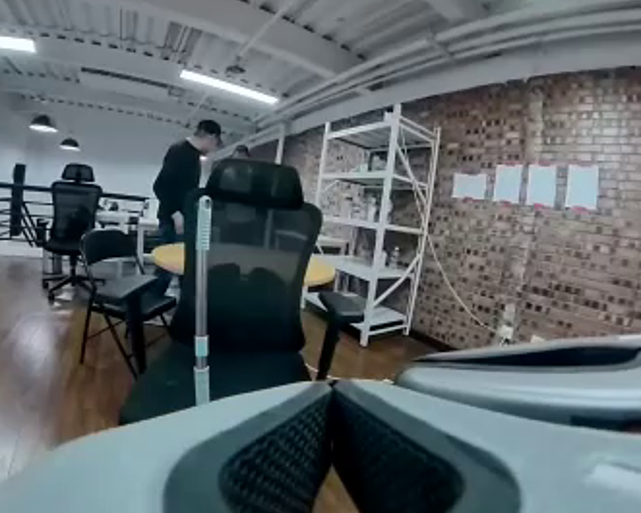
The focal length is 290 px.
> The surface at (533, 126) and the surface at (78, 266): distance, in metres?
Estimated: 4.43 m.
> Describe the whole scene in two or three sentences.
This is an indoor workspace with a wooden floor, a brick wall on the right and strip lights on the ceiling. A black office chair stands in front of a round table, with a metal shelving unit behind it and sheets of paper on the wall. A person in dark clothes and a cap is standing beyond the table, and there are more chairs to the left.
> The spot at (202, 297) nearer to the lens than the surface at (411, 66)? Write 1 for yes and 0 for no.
1
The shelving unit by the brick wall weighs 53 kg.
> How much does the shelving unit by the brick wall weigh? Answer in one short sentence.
The shelving unit weighs 53 kg.
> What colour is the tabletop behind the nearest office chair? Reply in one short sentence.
The tabletop is yellow.
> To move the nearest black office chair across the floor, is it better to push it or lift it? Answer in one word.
Push
